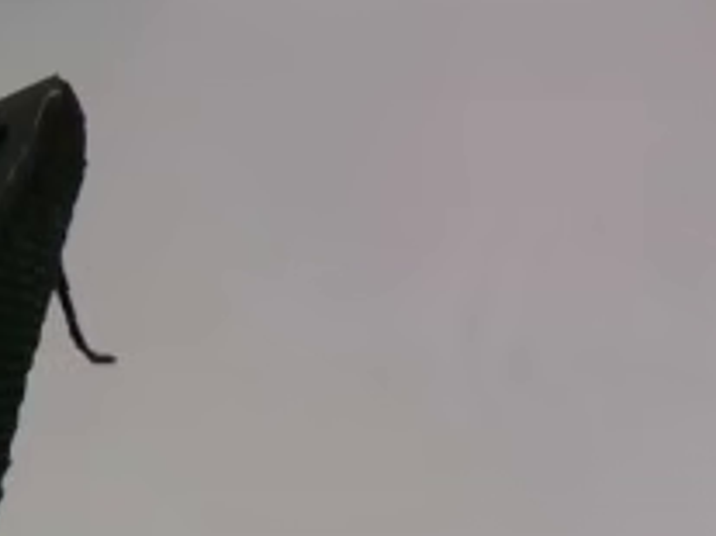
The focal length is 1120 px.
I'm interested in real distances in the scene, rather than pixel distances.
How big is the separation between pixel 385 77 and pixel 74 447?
16.3cm

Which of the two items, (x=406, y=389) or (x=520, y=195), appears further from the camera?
(x=520, y=195)

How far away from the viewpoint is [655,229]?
12.33 inches

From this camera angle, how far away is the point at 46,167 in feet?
0.350

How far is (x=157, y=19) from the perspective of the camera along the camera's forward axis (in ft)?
1.379

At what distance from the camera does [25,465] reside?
0.284 m

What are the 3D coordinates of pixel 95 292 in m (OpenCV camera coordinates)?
(-0.074, 0.006, 0.323)

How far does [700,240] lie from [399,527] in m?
0.119

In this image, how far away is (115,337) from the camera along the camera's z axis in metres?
0.309

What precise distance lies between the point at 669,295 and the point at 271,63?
0.551 feet

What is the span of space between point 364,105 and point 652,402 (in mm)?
146

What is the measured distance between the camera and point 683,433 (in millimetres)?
266

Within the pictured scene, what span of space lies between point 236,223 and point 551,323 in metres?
0.100

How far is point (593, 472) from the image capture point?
26.2 centimetres

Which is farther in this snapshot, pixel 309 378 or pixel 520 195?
pixel 520 195

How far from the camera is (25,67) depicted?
40.7 cm

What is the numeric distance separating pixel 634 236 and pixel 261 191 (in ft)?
0.370

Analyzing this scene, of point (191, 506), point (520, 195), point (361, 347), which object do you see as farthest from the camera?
point (520, 195)

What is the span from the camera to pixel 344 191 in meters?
0.339

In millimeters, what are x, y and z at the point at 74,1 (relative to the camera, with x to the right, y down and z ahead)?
(-111, -105, 435)

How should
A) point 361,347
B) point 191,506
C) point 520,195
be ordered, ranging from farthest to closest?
point 520,195 > point 361,347 > point 191,506

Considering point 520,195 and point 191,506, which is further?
point 520,195

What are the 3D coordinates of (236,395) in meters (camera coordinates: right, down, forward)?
(-0.030, 0.032, 0.290)
